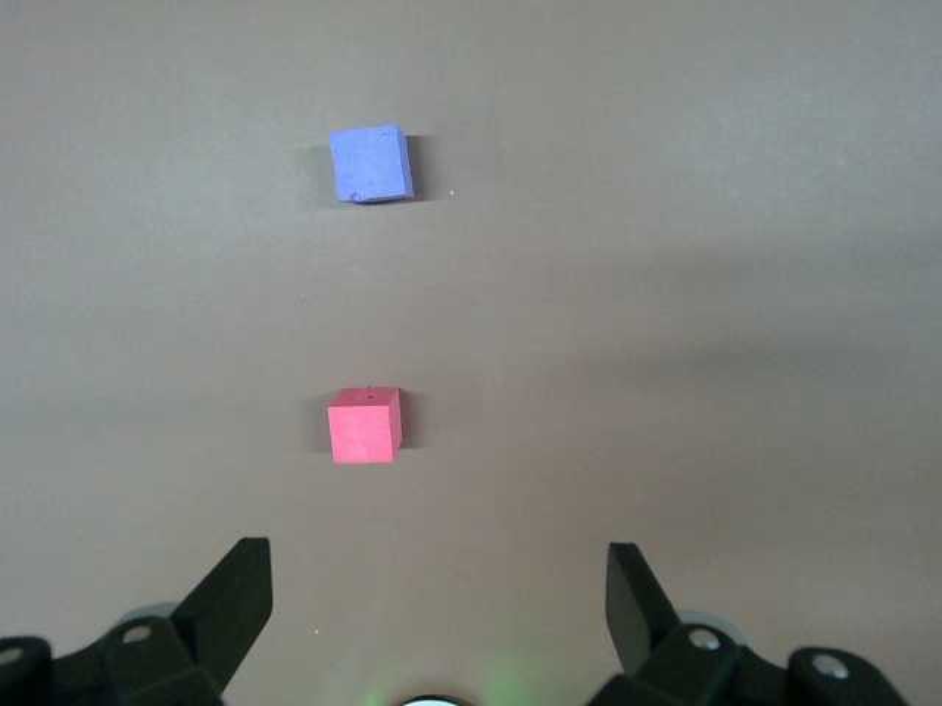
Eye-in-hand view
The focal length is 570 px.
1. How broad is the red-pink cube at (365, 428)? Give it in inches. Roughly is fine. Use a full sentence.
The real width of the red-pink cube at (365, 428) is roughly 3 inches.
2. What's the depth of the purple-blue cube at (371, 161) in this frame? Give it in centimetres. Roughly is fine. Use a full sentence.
The purple-blue cube at (371, 161) is at a depth of 49 centimetres.
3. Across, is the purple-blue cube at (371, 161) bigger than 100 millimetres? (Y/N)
N.
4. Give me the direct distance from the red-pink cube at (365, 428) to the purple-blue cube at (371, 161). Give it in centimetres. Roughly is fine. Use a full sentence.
The vector from the red-pink cube at (365, 428) to the purple-blue cube at (371, 161) has a length of 25 centimetres.
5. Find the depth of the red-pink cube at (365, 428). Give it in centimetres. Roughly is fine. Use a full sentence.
The depth of the red-pink cube at (365, 428) is 55 centimetres.
